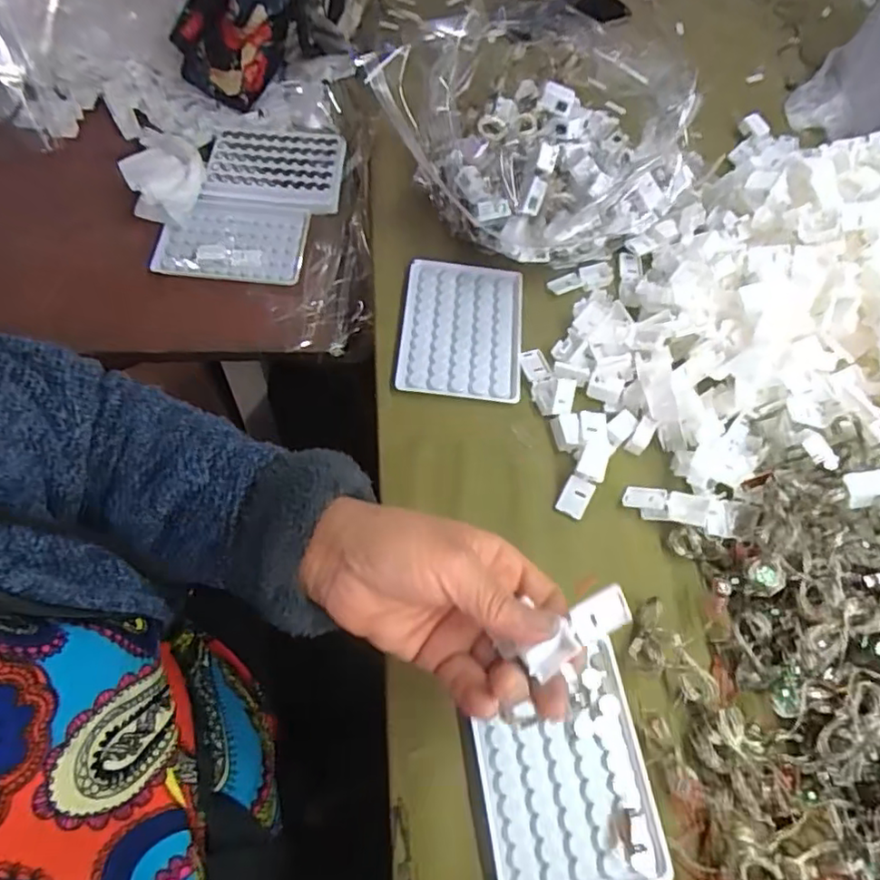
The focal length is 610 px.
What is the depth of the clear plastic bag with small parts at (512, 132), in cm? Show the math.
Edges: (367, 82), (696, 82)
Actual size: about 26.2 cm
Apparent size = 696 - 367 = 329 px
Distance = focal length * actual size / apparent size = 610 * 26.2 / 329 = 48.6 cm
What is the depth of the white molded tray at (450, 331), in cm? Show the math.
Edges: (457, 264), (457, 398)
Actual size: about 10.7 cm
Apparent size = 398 - 264 = 134 px
Distance = focal length * actual size / apparent size = 610 * 10.7 / 134 = 48.7 cm
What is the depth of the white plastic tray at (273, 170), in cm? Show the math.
Edges: (209, 156), (342, 179)
Actual size: about 13.0 cm
Apparent size = sqrt((342 - 209)^2 + (179 - 156)^2) = 135 px
Distance = focal length * actual size / apparent size = 610 * 13.0 / 135 = 58.7 cm
